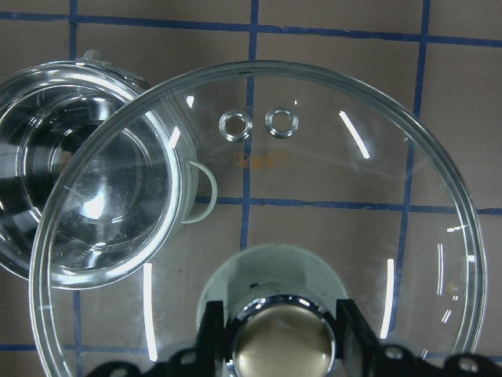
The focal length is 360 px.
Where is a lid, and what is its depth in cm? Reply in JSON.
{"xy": [314, 157], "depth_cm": 52.0}
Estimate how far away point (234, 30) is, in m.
0.492
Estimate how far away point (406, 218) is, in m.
0.536
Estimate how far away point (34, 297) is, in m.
0.196
